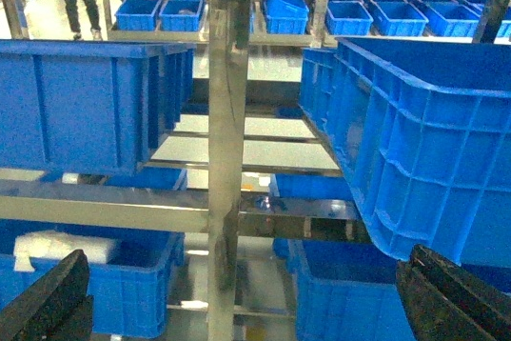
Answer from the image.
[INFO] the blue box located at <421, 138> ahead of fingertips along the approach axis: 21cm.
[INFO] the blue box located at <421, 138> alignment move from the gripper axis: Right by 16cm; down by 7cm.
